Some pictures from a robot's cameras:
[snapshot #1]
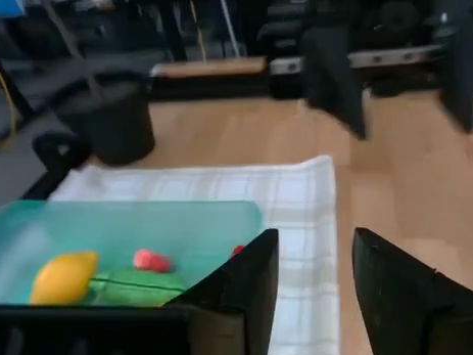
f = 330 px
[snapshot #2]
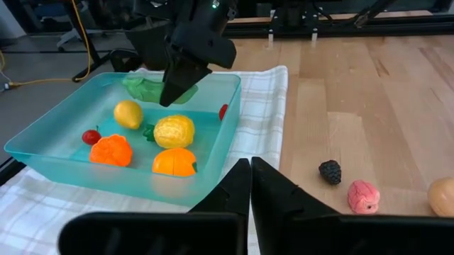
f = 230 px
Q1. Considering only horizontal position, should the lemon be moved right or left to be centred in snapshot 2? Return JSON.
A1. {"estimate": "right"}

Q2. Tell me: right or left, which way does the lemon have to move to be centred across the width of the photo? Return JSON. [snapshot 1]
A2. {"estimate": "right"}

